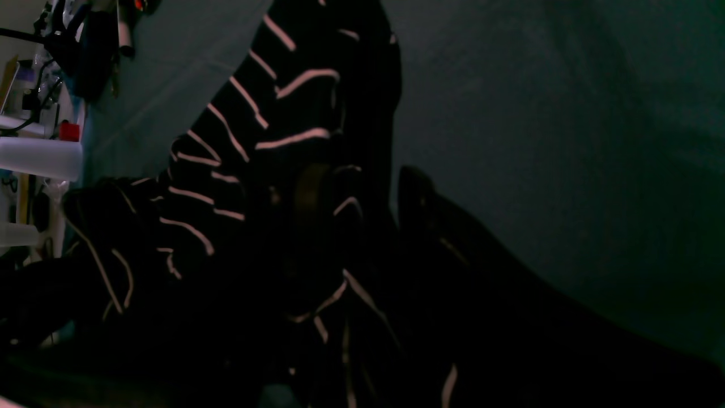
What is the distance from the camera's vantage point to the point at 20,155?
1.694 feet

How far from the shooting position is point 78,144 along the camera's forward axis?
1.837ft

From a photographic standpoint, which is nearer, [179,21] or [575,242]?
[575,242]

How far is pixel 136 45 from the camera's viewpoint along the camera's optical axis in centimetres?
43.2

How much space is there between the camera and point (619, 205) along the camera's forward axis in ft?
0.38

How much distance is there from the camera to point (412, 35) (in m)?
0.18

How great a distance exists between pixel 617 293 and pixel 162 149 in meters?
0.42

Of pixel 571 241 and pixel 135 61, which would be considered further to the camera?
pixel 135 61

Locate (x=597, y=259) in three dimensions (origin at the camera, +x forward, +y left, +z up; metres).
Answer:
(0.119, -0.091, -0.021)

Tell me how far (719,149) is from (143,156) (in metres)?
0.49

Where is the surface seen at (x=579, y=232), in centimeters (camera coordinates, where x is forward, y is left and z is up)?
(12.4, -8.7, -1.1)

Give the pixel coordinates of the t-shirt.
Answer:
(271, 142)

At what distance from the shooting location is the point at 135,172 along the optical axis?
0.40 metres

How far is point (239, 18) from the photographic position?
282 mm

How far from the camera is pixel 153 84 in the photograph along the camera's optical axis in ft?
1.26

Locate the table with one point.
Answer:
(567, 142)

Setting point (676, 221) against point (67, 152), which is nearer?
point (676, 221)

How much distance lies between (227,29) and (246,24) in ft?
0.10
